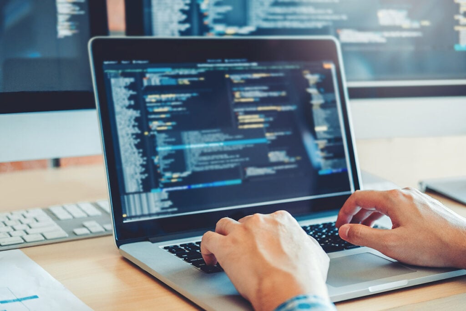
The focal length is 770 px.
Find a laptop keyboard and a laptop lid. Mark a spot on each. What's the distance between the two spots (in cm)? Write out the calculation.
Laptop keyboard: pixel (313, 230), depth ≈ 92.8 cm
Laptop lid: pixel (221, 130), depth ≈ 97.0 cm
Difference in the image plane ≈ 16.5 cm
Depth difference = 97.0 - 92.8 = 4.2 cm
Straight-line distance = sqrt(difference in the image plane^2 + depth difference^2) = sqrt(16.5^2 + 4.2^2) = 17.0 cm
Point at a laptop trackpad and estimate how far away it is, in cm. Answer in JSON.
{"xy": [362, 269], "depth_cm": 81.3}
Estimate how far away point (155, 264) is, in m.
0.821
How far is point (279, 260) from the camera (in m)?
0.738
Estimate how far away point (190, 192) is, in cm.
93.9
